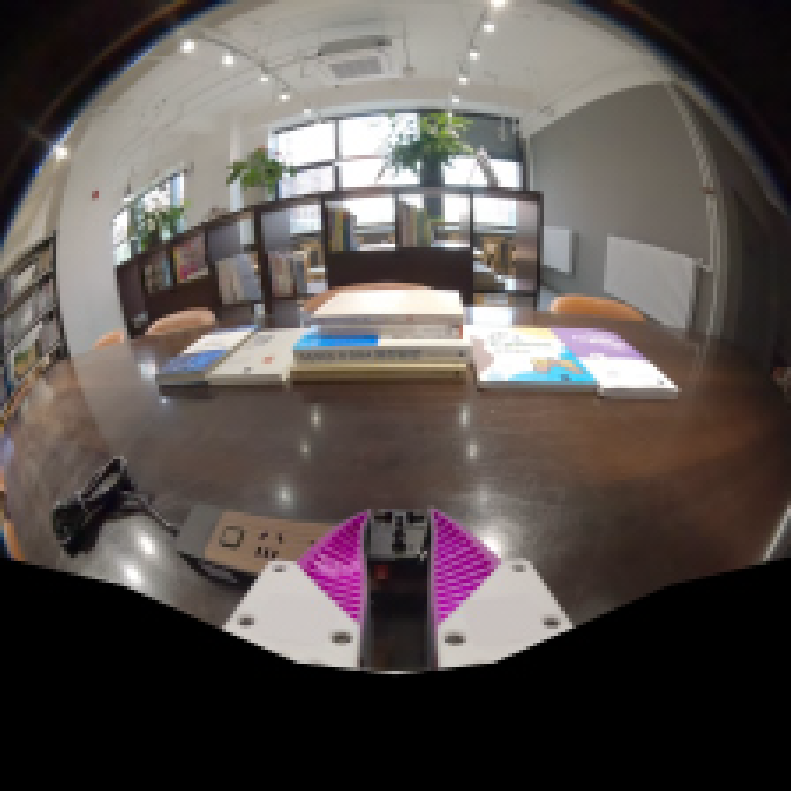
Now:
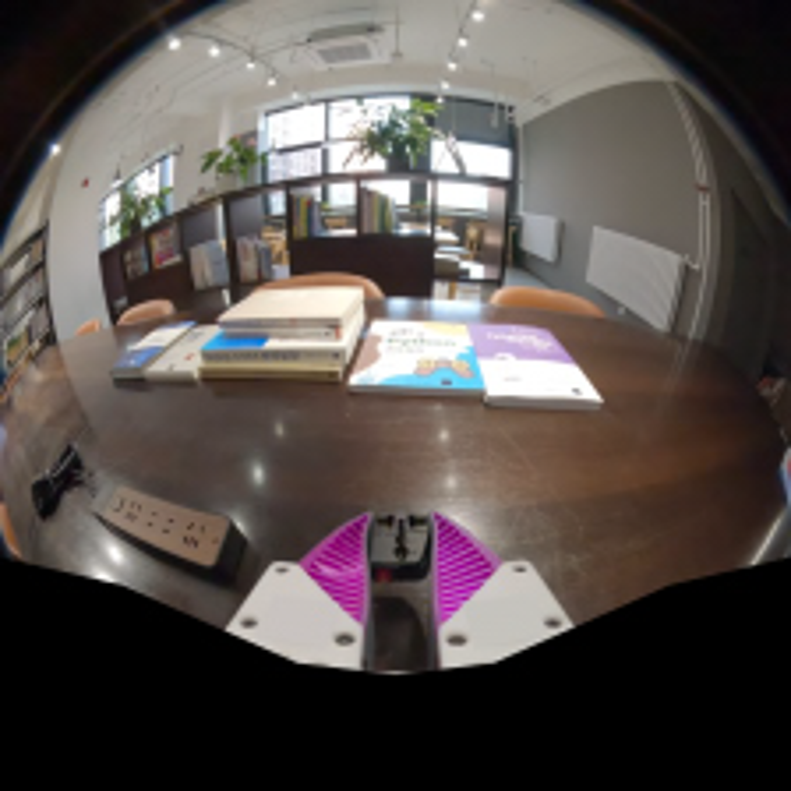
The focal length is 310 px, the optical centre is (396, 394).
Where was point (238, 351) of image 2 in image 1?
[345, 349]
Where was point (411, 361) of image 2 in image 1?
[524, 361]
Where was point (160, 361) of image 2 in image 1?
[226, 366]
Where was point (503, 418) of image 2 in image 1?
[618, 407]
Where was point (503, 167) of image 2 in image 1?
[513, 181]
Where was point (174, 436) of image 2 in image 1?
[282, 444]
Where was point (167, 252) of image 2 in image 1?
[192, 266]
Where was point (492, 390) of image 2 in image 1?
[603, 383]
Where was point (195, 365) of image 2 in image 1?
[283, 367]
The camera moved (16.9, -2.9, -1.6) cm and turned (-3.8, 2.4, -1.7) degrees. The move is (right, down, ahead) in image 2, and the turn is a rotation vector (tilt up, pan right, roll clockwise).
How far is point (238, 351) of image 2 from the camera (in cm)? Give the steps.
Match in image 1: (345, 349)
Lens distortion: too large to triangulate
Estimated depth: about 46.1 cm
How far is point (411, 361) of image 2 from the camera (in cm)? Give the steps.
Match in image 1: (524, 361)
Lens distortion: too large to triangulate
Estimated depth: about 49.6 cm
